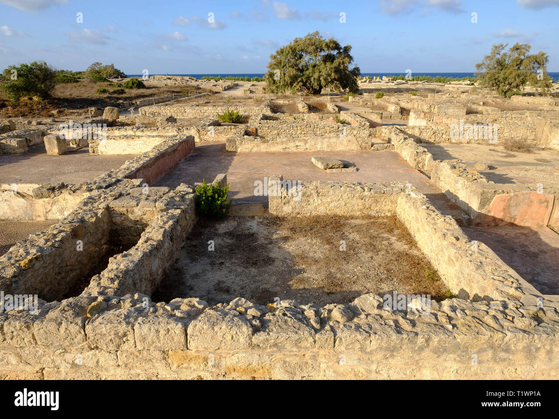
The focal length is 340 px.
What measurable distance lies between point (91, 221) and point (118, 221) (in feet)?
2.32

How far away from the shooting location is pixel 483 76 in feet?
97.8

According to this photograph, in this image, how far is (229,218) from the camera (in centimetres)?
749

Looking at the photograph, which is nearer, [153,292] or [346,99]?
[153,292]

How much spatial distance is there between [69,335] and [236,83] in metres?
54.3

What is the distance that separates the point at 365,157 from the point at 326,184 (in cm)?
558

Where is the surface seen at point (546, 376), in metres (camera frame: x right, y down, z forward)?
(2.44, 1.53, 3.16)

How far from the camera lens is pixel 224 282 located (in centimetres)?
513

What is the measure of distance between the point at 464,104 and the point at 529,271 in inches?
820

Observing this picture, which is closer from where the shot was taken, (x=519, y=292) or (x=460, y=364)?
(x=460, y=364)

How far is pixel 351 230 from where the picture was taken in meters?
6.75

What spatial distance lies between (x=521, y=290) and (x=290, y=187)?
175 inches

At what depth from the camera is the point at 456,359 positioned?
122 inches

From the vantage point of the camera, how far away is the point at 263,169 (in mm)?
10982

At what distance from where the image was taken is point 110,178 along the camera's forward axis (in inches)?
324

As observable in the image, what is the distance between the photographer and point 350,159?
39.5ft

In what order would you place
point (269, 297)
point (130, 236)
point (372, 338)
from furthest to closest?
1. point (130, 236)
2. point (269, 297)
3. point (372, 338)

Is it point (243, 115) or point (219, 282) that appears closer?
point (219, 282)

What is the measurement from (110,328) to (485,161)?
1313cm

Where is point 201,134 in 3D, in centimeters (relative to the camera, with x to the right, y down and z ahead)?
(-338, -322, 1480)

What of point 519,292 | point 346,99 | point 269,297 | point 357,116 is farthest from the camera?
point 346,99

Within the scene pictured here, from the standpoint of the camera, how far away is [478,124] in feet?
50.4
